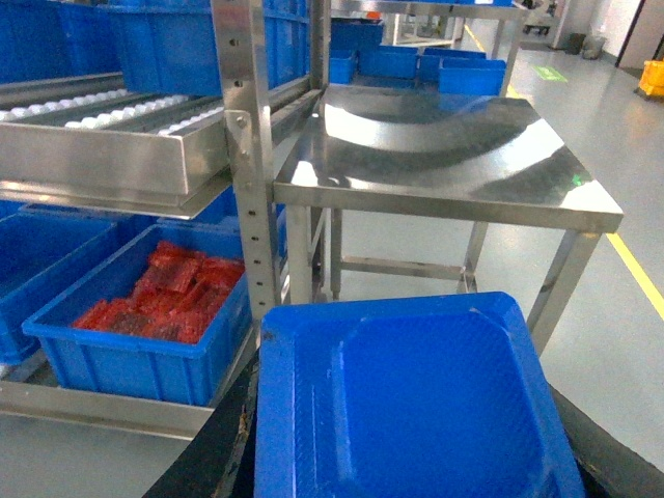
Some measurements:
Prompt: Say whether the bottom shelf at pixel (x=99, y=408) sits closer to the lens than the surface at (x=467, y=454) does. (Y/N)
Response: N.

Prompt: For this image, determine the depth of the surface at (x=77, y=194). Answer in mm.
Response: Approximately 520 millimeters.

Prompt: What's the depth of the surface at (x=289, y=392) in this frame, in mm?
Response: Approximately 65 millimeters.

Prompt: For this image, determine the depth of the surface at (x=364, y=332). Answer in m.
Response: Approximately 0.069 meters.

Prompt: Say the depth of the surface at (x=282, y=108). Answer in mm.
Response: Approximately 895 millimeters.

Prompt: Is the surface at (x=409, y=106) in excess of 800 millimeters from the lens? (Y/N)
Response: Y.

